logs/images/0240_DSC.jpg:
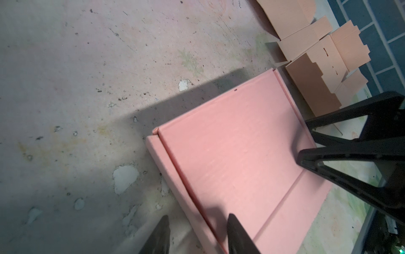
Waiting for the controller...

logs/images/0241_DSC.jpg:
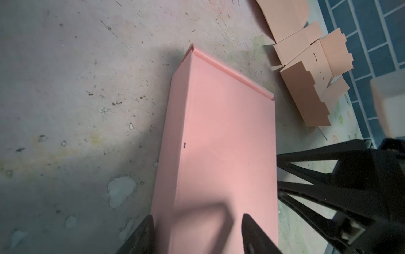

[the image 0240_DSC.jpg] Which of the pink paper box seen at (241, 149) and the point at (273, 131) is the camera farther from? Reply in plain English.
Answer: The point at (273, 131) is more distant.
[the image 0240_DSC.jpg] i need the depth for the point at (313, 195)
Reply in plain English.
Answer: 143 mm or so.
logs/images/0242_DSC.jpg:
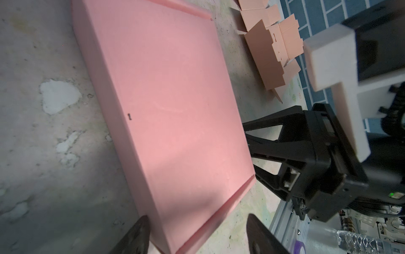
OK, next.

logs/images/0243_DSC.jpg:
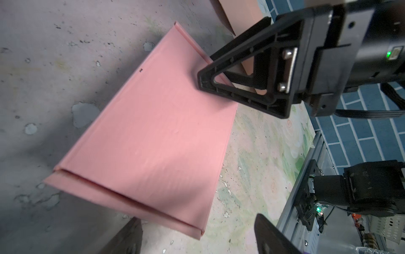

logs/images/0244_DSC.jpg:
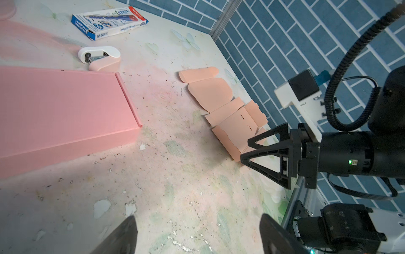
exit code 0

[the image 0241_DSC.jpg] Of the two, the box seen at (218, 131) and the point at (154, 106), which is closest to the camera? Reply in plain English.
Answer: It's the box seen at (218, 131).
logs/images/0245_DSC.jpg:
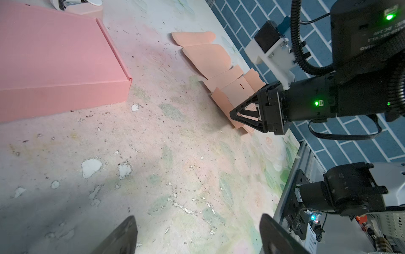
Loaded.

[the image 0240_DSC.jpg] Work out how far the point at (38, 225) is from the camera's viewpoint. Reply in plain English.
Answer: Approximately 91 mm.
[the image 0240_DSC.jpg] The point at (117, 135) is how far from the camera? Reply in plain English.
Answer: It's roughly 120 mm from the lens.
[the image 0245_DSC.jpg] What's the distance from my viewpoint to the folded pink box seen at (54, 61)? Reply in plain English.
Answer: I'd estimate 150 mm.
